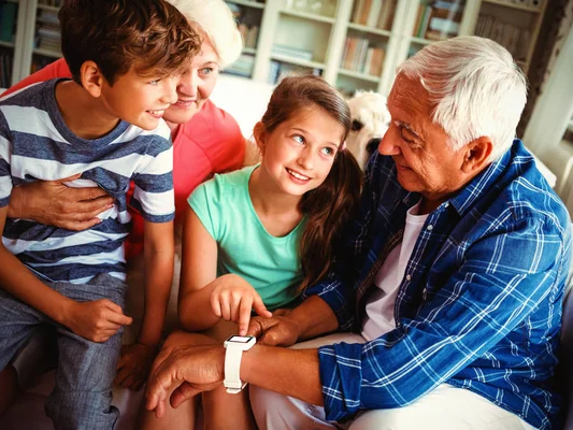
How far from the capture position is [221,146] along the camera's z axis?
1.87m

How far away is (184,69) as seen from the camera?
1306 mm

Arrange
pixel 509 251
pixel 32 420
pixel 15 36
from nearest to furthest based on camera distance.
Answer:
pixel 509 251 → pixel 32 420 → pixel 15 36

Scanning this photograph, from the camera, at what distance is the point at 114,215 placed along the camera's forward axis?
58.8 inches

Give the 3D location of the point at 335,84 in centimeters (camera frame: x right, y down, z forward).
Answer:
(39, -103, 477)

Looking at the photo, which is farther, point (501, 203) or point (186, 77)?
point (186, 77)

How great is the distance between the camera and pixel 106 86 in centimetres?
124

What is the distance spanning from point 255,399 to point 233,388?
16 centimetres

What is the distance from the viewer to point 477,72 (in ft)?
4.01

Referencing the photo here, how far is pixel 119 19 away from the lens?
1202 millimetres

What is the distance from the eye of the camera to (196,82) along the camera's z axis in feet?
5.28

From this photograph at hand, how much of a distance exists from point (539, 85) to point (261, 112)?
279cm

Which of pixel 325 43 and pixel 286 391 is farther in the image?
pixel 325 43

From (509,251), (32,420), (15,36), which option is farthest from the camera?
(15,36)

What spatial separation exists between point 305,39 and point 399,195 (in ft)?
11.6

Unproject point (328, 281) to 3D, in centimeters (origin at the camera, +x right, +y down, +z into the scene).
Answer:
(11, 17, 159)

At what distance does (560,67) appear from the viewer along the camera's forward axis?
125 inches

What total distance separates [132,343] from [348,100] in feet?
3.54

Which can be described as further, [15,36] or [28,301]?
[15,36]

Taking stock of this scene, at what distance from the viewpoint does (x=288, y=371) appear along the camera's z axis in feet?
3.88

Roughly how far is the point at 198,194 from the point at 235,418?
0.55 m

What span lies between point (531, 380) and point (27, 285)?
112 centimetres

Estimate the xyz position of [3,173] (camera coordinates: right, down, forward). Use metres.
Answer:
(-0.61, -0.09, 1.30)
